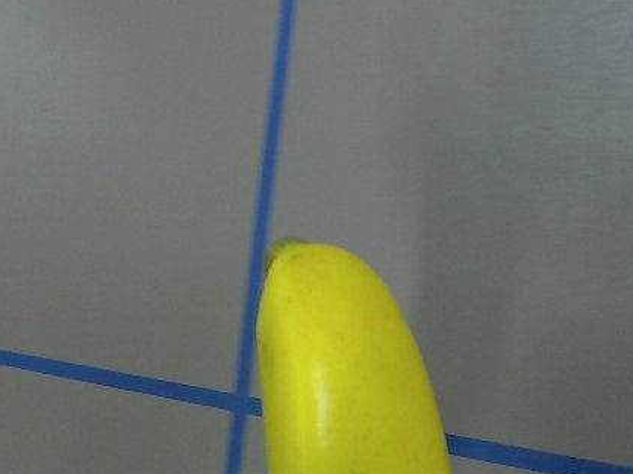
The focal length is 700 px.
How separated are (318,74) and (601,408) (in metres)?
0.236

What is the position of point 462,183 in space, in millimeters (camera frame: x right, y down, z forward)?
(77, -28, 370)

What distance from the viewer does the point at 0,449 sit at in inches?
18.10

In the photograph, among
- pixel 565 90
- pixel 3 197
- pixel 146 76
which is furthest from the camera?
pixel 3 197

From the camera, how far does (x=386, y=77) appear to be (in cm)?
39.6

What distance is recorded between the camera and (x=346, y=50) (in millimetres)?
408

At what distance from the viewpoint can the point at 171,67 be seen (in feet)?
1.489

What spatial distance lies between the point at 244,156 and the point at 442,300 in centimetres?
14.9

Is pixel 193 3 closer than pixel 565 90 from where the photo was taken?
No

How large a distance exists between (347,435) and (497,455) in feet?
0.723

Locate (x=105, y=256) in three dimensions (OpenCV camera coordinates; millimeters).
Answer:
(-137, 13, 451)

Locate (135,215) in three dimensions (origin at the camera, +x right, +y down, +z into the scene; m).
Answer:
(-0.116, -0.014, 0.447)

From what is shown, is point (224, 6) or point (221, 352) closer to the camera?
point (221, 352)

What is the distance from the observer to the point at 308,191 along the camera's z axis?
40.4cm

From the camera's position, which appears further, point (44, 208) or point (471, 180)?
point (44, 208)

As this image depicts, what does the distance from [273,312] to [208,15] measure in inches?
12.81

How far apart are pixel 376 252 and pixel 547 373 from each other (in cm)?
10.7

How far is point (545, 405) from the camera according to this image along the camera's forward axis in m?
0.339

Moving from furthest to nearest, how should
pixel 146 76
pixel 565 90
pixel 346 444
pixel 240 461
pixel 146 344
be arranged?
1. pixel 146 76
2. pixel 146 344
3. pixel 240 461
4. pixel 565 90
5. pixel 346 444

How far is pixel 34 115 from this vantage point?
49.3 centimetres

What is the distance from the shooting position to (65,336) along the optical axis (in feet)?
1.487

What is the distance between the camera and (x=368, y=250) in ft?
1.262

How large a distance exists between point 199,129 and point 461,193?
0.562 feet
